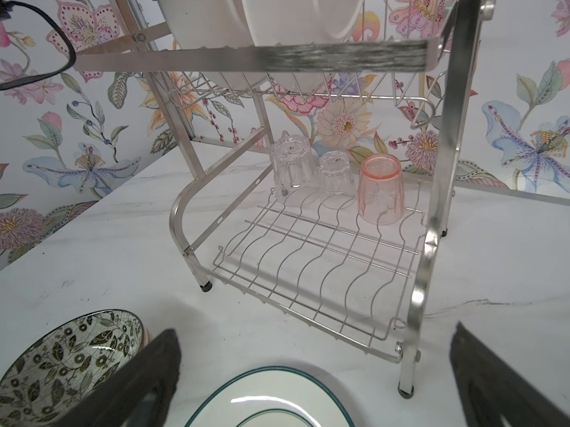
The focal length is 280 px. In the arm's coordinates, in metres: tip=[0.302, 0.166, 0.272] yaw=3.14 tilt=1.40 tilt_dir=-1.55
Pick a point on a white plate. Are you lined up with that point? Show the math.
White plate: pixel (271, 407)
Where the gripper would land, going straight down: below the image
Gap right in the image ~ -0.079 m
Gap up in the image ~ 0.062 m
Image right, in the arm's axes = (cos(yaw), sin(yaw)) = (cos(3.14), sin(3.14)) = (-1.000, 0.002)
Image up, in the arm's axes = (-sin(yaw), cos(yaw)) = (-0.002, -1.000)
Move = gap right * image right + gap up * image up = -0.079 * (-1.000, 0.002) + 0.062 * (-0.002, -1.000) = (0.079, -0.062) m
New position = tip + move = (0.302, 0.166) + (0.079, -0.062) = (0.381, 0.104) m
Length of the move = sqrt(0.079**2 + (-0.062)**2) = 0.100 m
Lined up (within 0.02 m)? 0.100 >= 0.02, so no
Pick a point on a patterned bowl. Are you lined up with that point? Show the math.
Patterned bowl: pixel (82, 351)
Where the gripper would land, going straight down: below the image
Gap right in the image ~ -0.293 m
Gap up in the image ~ 0.108 m
Image right, in the arm's axes = (cos(yaw), sin(yaw)) = (cos(3.14), sin(3.14)) = (-1.000, 0.002)
Image up, in the arm's axes = (-sin(yaw), cos(yaw)) = (-0.002, -1.000)
Move = gap right * image right + gap up * image up = -0.293 * (-1.000, 0.002) + 0.108 * (-0.002, -1.000) = (0.293, -0.109) m
New position = tip + move = (0.302, 0.166) + (0.293, -0.109) = (0.595, 0.057) m
Length of the move = sqrt(0.293**2 + (-0.109)**2) = 0.313 m
Lined up (within 0.02 m)? 0.313 >= 0.02, so no
